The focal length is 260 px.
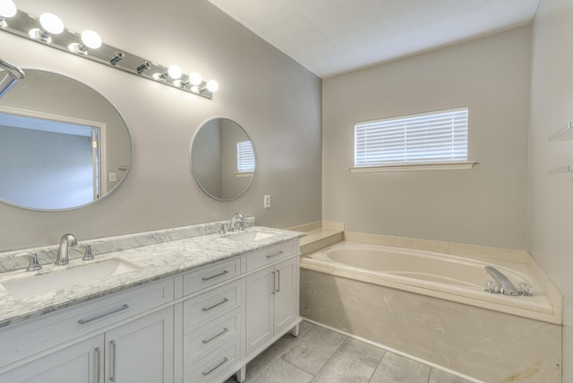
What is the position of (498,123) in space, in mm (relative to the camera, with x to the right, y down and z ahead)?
(1952, -627, 2357)

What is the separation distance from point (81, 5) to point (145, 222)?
47.6 inches

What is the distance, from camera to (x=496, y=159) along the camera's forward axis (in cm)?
238

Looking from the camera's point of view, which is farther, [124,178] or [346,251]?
[346,251]

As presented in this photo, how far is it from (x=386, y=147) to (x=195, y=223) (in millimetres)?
2259

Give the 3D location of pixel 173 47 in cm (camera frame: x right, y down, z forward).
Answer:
(-78, -98, 175)

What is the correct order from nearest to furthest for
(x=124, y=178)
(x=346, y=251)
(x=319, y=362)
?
(x=124, y=178) → (x=319, y=362) → (x=346, y=251)

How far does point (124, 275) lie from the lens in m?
1.05

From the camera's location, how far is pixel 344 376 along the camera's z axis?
1647mm

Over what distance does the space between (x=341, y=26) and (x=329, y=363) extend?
270 centimetres

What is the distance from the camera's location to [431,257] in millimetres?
2555

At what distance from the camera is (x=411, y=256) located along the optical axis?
2658 mm

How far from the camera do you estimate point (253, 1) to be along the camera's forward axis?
1.96 metres

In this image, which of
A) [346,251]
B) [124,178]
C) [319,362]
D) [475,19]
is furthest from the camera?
[346,251]

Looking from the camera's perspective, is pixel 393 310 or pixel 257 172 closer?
pixel 393 310

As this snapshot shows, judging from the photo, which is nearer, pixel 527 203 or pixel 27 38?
pixel 27 38

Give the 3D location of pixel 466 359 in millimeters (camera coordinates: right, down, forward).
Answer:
(1168, 1089, 1663)

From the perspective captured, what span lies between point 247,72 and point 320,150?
57.4 inches

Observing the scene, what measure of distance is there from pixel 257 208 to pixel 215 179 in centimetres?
54

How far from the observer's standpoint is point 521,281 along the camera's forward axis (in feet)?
6.34

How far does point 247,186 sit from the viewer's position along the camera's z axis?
2.30 meters

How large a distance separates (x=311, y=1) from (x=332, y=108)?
150cm

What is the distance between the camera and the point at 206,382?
52.2 inches
